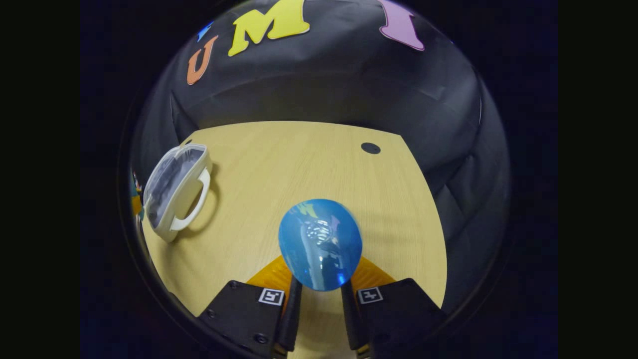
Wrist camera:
Which of these is closer to the viewer: point x=351, y=234 or point x=183, y=207?
Answer:
point x=351, y=234
Is it the case that point x=399, y=173 is closer to the camera than point x=425, y=130?
Answer:
yep
Depth to point x=275, y=105, please. Report lengths in cm.
Answer:
about 52 cm
Quick one: point x=440, y=159 or point x=357, y=291, which is farther out from the camera?
Answer:
point x=440, y=159
How far would I have to move to get from point x=440, y=159 to point x=357, y=291 in a straight line in cm?
Answer:
about 79 cm
